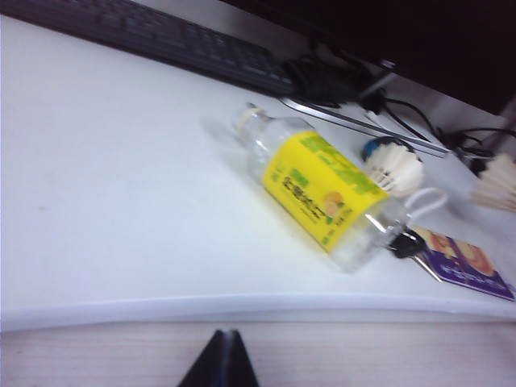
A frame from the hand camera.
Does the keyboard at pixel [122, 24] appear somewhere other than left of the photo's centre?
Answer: No.
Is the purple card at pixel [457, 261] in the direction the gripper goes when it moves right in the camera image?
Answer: Yes.
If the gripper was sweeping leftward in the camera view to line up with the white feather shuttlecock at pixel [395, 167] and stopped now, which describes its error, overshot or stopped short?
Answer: Overshot.
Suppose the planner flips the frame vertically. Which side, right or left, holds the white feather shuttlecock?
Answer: Right.
